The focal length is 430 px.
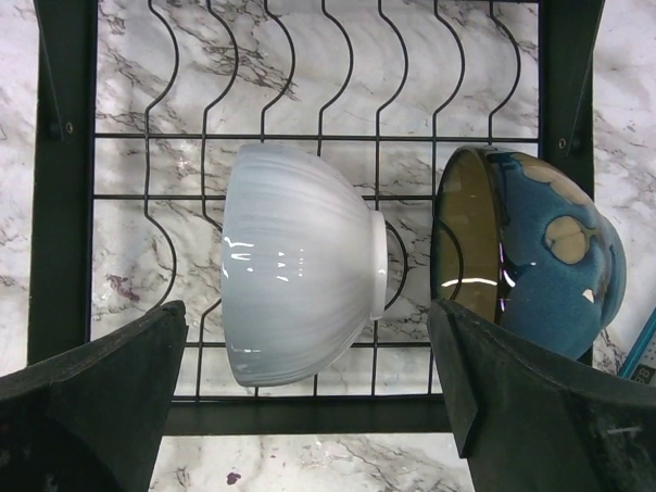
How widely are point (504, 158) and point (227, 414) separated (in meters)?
0.190

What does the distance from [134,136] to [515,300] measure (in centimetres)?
22.8

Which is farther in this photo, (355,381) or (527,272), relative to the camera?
(355,381)

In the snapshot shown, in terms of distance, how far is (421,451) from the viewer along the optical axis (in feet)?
0.930

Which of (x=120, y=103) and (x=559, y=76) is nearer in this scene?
(x=559, y=76)

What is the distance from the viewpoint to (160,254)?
281 millimetres

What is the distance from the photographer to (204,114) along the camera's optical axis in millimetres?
282

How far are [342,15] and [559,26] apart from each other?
5.31 inches

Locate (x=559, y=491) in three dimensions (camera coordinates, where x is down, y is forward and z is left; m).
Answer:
(0.042, 0.071, -0.039)

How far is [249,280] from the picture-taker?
15.6 cm

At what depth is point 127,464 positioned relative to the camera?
4.04 inches

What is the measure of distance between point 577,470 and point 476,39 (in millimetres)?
295

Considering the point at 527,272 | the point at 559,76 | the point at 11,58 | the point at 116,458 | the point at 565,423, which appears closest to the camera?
the point at 565,423

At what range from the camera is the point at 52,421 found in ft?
0.247

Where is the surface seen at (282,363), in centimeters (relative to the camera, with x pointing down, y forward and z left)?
(4.8, 17.4, 1.9)

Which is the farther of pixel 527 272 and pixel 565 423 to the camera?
pixel 527 272

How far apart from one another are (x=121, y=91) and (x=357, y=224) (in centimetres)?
20.4

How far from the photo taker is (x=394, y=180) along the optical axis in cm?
28.8

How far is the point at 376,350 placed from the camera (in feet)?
0.930

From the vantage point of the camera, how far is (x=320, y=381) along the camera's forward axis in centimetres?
28.2

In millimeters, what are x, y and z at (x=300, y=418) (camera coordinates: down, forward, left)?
(94, 230, 15)

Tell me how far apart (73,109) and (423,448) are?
297 mm

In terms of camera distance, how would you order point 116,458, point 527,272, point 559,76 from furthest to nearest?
point 559,76
point 527,272
point 116,458
